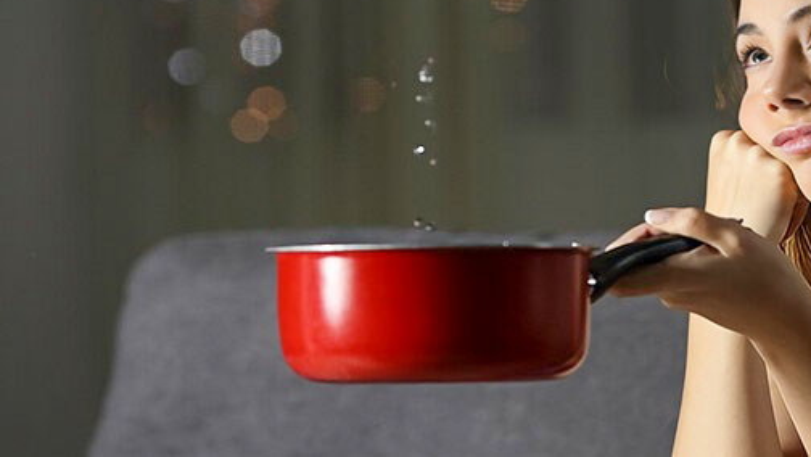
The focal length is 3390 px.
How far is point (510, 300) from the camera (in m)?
1.671
